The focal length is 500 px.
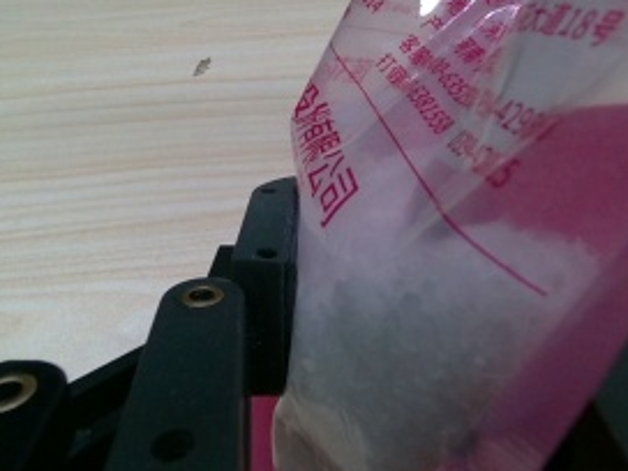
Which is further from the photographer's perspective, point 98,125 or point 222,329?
point 98,125

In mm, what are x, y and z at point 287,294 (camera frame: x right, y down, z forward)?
(-4, 10, 85)

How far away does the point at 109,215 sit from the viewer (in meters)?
0.18

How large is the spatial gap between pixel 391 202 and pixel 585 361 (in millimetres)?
34

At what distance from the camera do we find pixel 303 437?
0.08m

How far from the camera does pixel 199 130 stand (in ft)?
0.68

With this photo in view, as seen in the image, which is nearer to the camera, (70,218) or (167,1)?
(70,218)

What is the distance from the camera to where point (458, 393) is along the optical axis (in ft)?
0.20

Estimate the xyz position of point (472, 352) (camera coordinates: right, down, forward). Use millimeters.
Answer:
(19, 14, 60)

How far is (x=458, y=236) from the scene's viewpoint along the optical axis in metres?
0.06

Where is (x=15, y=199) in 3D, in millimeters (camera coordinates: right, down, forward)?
(-108, -13, 182)

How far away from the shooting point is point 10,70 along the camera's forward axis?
228 millimetres

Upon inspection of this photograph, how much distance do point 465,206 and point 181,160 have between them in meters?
0.15

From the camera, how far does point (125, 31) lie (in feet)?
0.82

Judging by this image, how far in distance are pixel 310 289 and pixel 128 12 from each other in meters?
0.24

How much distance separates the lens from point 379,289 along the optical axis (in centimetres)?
7.1

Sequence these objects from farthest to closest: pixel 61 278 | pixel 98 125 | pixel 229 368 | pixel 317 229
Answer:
1. pixel 98 125
2. pixel 61 278
3. pixel 317 229
4. pixel 229 368

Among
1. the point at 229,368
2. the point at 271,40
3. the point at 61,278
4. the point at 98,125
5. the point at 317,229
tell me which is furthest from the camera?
the point at 271,40

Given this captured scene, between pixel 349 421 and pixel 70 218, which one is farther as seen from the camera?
pixel 70 218

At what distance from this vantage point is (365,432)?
6.9 cm

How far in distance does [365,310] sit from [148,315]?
0.341 feet
